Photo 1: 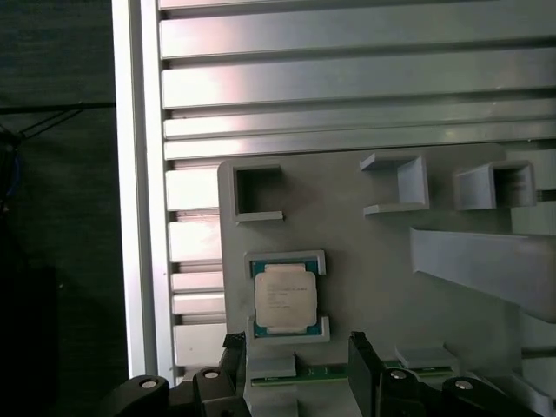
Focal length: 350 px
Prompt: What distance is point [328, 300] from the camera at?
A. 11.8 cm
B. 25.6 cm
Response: B.

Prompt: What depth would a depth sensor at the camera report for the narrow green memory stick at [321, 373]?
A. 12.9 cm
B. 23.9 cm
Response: B.

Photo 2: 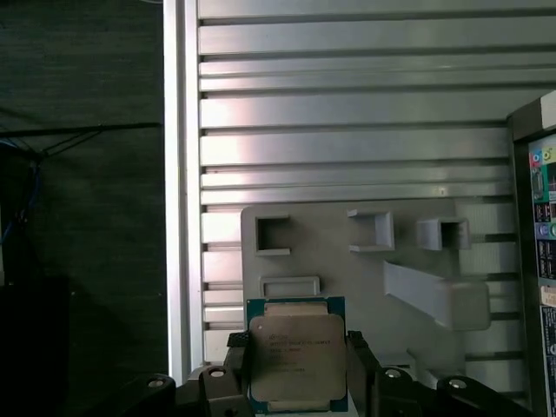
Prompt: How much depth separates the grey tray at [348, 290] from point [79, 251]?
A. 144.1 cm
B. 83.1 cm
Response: B.

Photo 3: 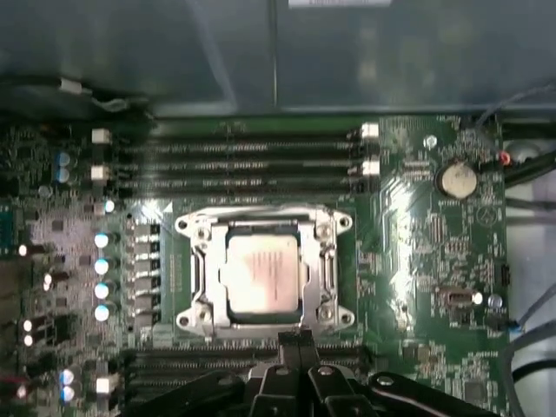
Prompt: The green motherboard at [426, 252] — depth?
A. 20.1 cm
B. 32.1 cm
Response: A.

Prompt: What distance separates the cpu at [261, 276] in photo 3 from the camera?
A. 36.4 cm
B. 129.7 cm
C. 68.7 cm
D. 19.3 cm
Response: D.

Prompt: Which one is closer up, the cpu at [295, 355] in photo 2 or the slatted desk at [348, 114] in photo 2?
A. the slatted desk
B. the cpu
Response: B.

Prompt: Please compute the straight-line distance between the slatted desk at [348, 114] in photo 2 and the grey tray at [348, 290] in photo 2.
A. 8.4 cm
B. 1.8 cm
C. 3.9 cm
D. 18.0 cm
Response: D.

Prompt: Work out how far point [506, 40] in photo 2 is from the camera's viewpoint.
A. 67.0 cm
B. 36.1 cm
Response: B.

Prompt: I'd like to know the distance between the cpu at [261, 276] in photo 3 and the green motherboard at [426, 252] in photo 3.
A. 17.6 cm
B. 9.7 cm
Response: B.

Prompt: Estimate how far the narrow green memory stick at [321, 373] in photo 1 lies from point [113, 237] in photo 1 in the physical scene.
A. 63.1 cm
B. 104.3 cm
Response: B.

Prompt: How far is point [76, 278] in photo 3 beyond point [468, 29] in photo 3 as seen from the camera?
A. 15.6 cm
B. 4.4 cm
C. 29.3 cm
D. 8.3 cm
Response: D.

